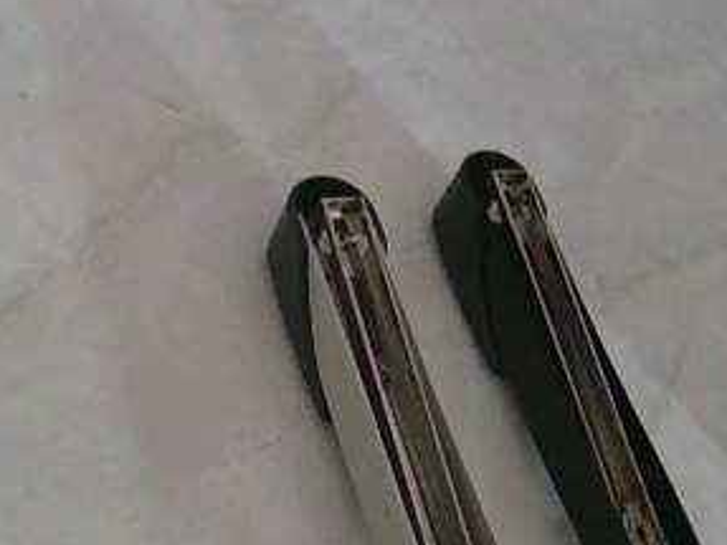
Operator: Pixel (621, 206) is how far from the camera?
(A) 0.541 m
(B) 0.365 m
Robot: (B)
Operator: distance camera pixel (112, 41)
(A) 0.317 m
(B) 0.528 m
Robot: (A)
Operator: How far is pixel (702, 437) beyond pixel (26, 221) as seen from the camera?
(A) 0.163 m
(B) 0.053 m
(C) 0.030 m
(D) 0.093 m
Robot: (B)
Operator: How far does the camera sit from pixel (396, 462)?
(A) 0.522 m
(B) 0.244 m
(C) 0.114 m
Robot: (B)
